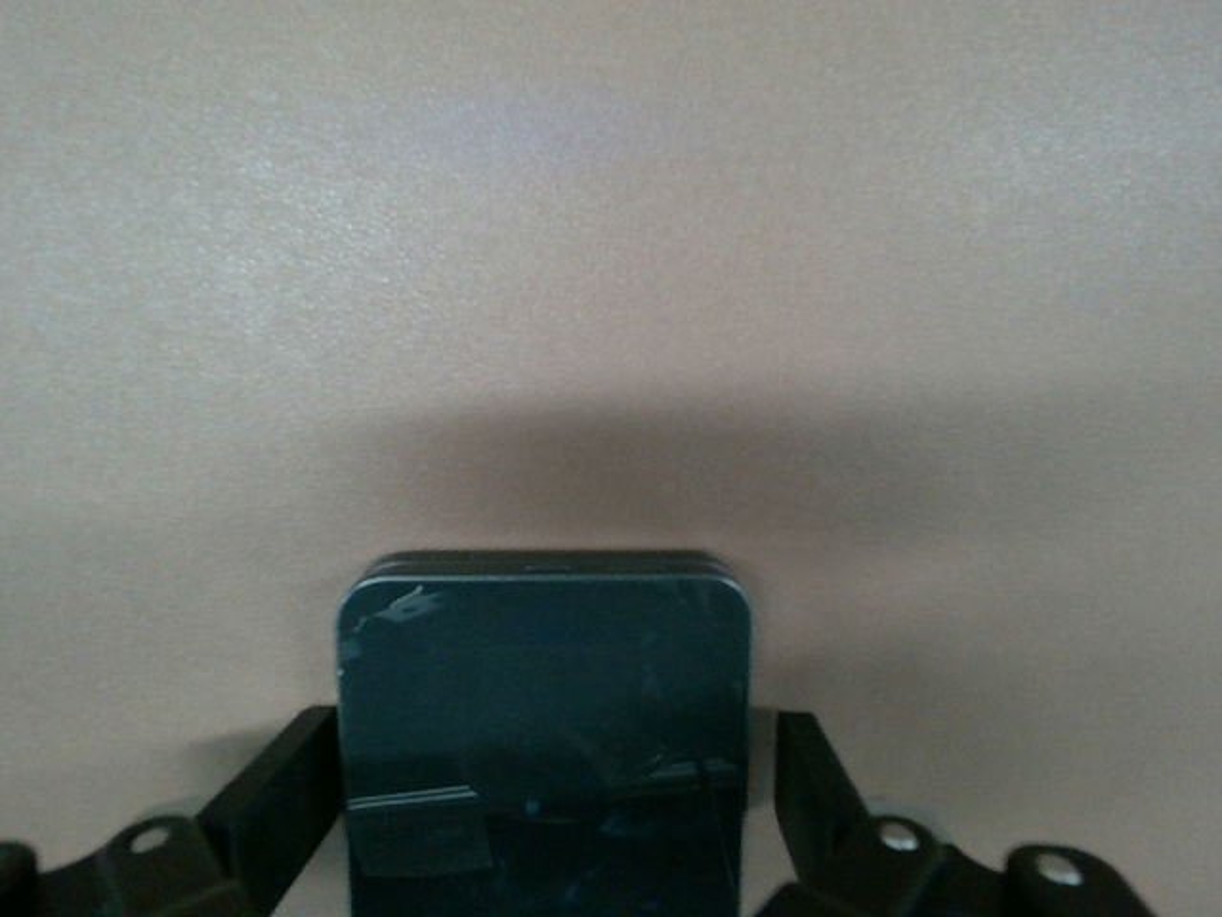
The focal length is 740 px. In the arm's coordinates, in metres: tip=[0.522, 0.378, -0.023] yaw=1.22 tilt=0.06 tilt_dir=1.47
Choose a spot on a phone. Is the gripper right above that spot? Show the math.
Phone: pixel (545, 746)
Going straight down, the gripper lands at: (567, 730)
Offset right in the image ≈ -0.004 m
Offset up in the image ≈ 0.013 m, after correcting for the viewing angle (in raw pixels, the point is below the landing spot)
Image right, in the arm's axes = (cos(yaw), sin(yaw)) = (cos(1.22), sin(1.22)) = (0.344, 0.939)
Image up, in the arm's axes = (-sin(yaw), cos(yaw)) = (-0.939, 0.344)
Move = offset right * image right + offset up * image up = -0.004 * (0.344, 0.939) + 0.013 * (-0.939, 0.344) = (-0.014, 0.001) m
New position = tip + move = (0.522, 0.378) + (-0.014, 0.001) = (0.508, 0.379) m
Distance to move = sqrt((-0.014)^2 + 0.001^2) = 0.014 m
Lined up (within 0.02 m)? 0.014 < 0.02, so yes
